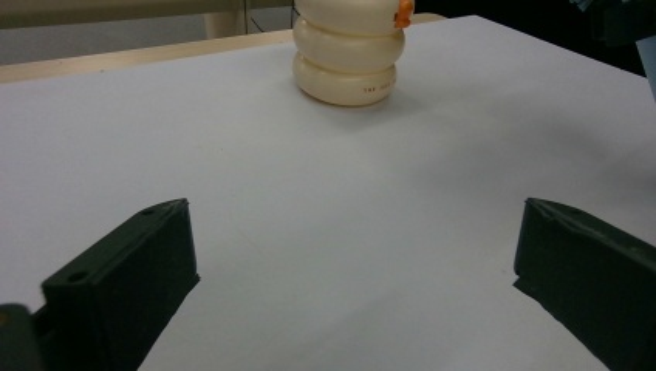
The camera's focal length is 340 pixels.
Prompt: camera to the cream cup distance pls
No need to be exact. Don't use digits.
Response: eleven inches

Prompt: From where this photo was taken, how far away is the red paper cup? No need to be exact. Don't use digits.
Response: no red paper cup in view

